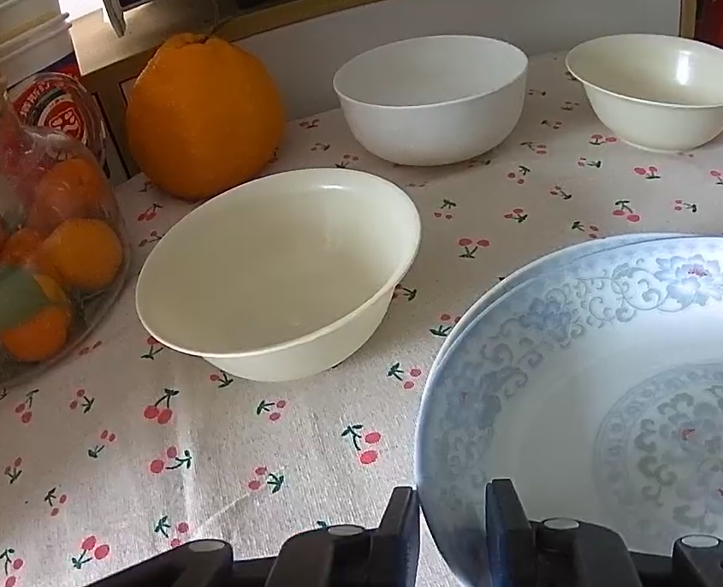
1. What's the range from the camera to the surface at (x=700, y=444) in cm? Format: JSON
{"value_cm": 17.1}
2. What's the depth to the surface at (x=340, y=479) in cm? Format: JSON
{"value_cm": 21.3}
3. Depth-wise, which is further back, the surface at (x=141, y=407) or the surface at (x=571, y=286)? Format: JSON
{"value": "surface at (x=141, y=407)"}
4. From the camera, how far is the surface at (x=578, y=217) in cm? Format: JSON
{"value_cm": 29.5}
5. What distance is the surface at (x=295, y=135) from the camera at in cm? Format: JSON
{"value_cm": 41.5}
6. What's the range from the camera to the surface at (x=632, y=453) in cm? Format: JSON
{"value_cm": 17.3}
